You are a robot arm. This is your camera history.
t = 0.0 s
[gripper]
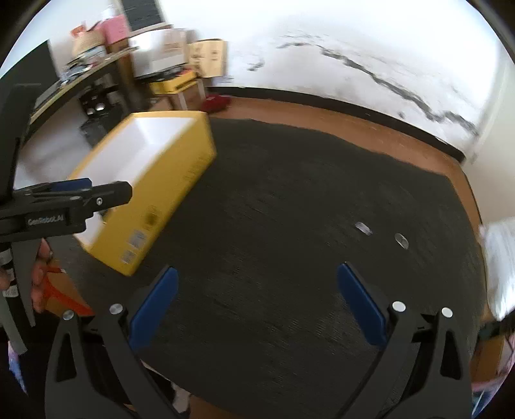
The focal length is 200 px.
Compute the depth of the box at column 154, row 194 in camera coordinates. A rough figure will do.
It's roughly 0.27 m from the lens.

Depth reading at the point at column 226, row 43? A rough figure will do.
That's 1.16 m.

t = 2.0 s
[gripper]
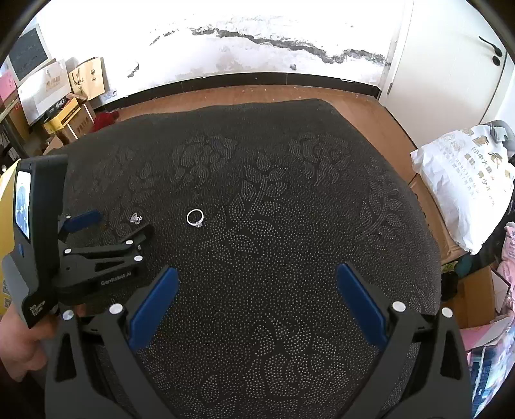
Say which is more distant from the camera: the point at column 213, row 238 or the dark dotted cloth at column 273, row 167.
It would be the dark dotted cloth at column 273, row 167.

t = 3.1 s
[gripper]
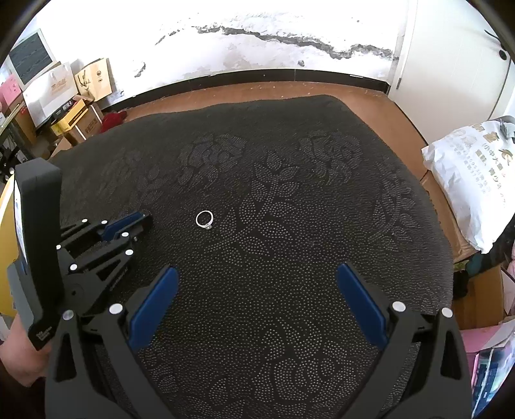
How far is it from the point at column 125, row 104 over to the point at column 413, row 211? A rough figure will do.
Approximately 1.95 m.

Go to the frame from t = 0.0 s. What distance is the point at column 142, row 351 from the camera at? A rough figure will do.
The depth is 0.19 m.

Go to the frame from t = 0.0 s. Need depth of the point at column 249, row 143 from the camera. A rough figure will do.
Around 0.43 m.

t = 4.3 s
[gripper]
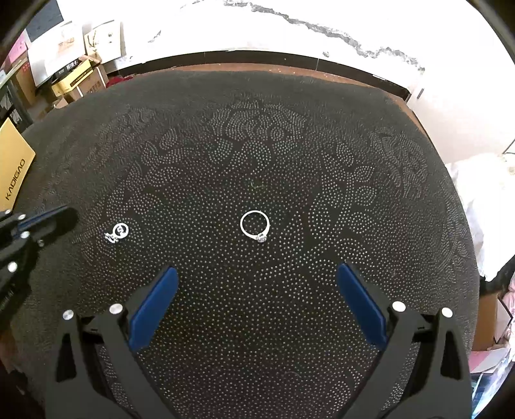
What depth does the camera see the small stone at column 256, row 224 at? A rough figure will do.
0.13 m or so.

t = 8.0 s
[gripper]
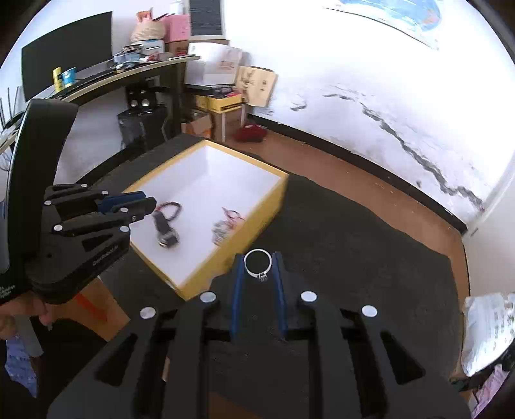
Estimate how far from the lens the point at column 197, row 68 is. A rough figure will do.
The depth is 1.07 m.

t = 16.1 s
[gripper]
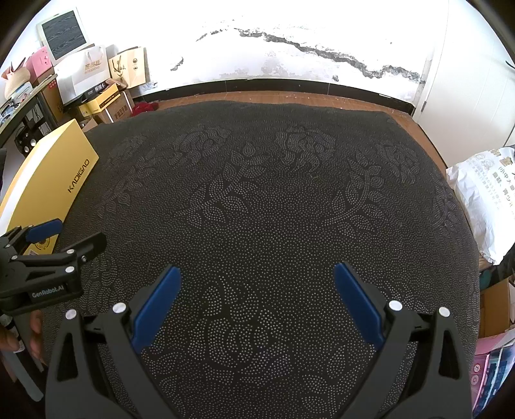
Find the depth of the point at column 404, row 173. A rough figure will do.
Depth: 0.24 m.

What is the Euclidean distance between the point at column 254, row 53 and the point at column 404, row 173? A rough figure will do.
1.37 m

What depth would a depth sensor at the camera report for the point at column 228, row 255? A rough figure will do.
It's roughly 0.19 m from the lens.

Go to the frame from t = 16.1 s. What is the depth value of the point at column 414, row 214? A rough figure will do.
Looks like 0.20 m.

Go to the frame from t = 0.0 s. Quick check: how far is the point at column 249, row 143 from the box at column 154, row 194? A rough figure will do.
About 0.24 m apart.

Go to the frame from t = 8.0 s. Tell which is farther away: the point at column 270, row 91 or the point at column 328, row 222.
Looks like the point at column 270, row 91.

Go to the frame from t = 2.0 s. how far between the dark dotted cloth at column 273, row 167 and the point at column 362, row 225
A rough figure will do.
0.13 m or so.

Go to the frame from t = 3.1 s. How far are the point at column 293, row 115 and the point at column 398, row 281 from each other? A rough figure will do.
It comes to 0.27 m.

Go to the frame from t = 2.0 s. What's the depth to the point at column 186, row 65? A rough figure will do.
Looks like 1.07 m.

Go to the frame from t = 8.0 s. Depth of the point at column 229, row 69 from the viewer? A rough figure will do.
About 1.25 m.

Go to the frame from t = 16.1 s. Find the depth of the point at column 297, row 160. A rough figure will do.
The point at column 297, row 160 sits about 0.25 m away.

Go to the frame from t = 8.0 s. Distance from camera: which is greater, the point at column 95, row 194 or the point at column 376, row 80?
The more distant is the point at column 376, row 80.

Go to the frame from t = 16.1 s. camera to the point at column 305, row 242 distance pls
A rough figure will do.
It's about 0.19 m away.

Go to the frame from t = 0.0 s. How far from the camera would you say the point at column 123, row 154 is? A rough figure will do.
Looks like 0.40 m.

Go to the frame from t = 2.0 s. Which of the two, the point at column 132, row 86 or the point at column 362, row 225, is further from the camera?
I'd go with the point at column 132, row 86.

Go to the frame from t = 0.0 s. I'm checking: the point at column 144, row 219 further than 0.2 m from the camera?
yes

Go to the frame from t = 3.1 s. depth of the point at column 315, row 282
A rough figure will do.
Around 0.16 m.

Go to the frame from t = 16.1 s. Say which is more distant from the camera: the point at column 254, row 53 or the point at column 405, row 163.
It's the point at column 254, row 53.

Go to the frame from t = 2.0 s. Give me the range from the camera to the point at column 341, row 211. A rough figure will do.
It's 0.21 m away.

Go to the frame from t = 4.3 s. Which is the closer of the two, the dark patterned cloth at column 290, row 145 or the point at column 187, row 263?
Looks like the point at column 187, row 263.

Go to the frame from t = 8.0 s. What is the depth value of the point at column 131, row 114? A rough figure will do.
I'd say 0.95 m.

